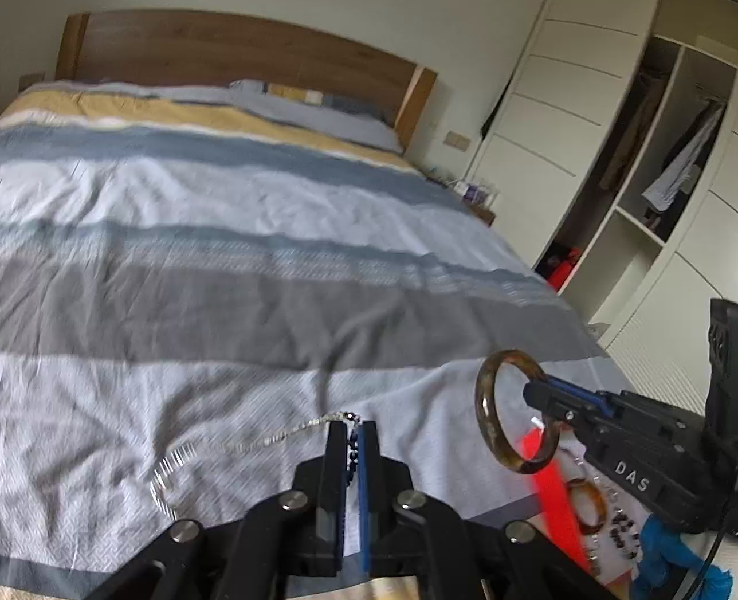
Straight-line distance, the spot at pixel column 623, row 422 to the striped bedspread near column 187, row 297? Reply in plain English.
roughly 407 mm

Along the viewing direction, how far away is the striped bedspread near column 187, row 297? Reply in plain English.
About 344 mm.

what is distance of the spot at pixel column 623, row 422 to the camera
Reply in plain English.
The spot at pixel column 623, row 422 sits about 173 mm away.

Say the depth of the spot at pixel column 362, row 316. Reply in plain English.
The depth is 425 mm.

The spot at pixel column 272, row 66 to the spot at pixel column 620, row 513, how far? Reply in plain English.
It comes to 1833 mm.

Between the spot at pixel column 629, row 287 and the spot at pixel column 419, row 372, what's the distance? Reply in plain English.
~1821 mm

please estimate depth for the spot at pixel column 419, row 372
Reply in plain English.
382 mm, roughly.

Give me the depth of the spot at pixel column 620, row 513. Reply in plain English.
Its depth is about 306 mm.

